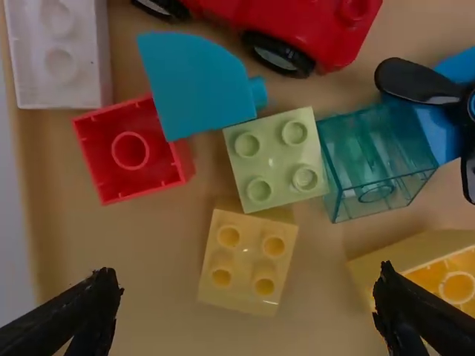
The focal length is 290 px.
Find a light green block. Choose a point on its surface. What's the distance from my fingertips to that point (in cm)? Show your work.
Where the fingertips would meet: pixel (245, 285), depth ≈ 9.5 cm
Light green block: pixel (276, 159), depth ≈ 10.2 cm
Forward = object depth − fingertip depth = 10.2 − 9.5 = 0.7 cm
Right of the fingertips ≈ 1.1 cm
Down from the fingertips ≈ -4.2 cm
Total distance = √(forward² + right² + down²) = √(0.7² + 1.1² + (-4.2)²) = 4.4 cm
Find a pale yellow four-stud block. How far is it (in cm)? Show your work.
Position in the image: (248, 259)
Opposite edges: (205, 248), (289, 265)
Span in pixels = √((289 − 205)² + (265 − 248)²) = 86 px
Real span ≈ 3.2 cm
Depth = focal length × real span / span in pixels = 290 × 3.2 / 86 = 10.8 cm
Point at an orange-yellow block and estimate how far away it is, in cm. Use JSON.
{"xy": [438, 270], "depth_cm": 10.5}
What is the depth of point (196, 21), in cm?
10.9
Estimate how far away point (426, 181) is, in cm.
10.9
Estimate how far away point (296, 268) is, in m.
0.130
